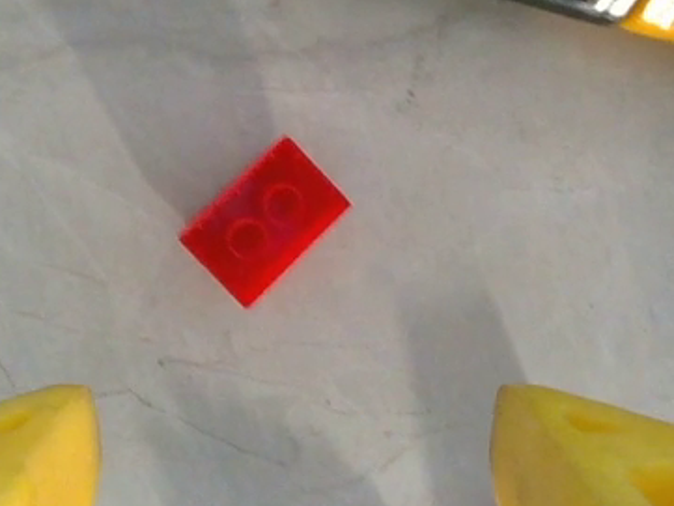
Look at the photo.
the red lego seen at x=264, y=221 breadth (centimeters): 3.2
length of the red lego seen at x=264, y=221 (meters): 0.047
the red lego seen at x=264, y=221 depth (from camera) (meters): 0.234
